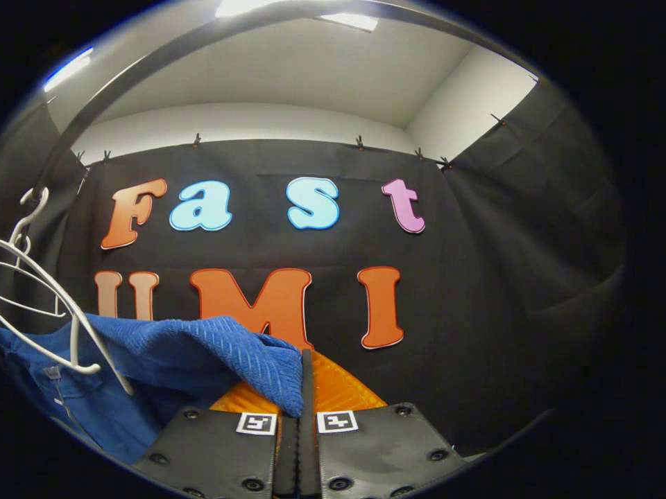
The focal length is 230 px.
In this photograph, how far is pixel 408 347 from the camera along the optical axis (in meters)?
0.677

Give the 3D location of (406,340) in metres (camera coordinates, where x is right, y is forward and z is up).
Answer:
(0.269, 0.685, -0.351)

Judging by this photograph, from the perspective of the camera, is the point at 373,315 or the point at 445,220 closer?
the point at 373,315

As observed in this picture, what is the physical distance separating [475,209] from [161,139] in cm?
213.6

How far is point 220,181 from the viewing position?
2.375 ft

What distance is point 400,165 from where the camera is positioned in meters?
1.034

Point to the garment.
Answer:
[181, 353]

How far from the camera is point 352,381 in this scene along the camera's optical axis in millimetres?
97

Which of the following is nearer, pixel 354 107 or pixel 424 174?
pixel 424 174

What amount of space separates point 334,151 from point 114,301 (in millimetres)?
1115

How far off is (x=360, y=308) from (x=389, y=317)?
0.371 feet

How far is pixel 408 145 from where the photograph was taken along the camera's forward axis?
1.970 metres

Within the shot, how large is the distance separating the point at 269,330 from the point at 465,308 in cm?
79.5

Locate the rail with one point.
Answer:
(160, 55)

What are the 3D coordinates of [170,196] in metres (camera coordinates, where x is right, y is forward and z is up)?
(-0.591, 0.641, 0.233)

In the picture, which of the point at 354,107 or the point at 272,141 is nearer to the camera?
the point at 272,141

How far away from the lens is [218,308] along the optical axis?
561 millimetres

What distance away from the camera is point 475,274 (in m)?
0.901

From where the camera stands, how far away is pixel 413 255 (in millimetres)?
825
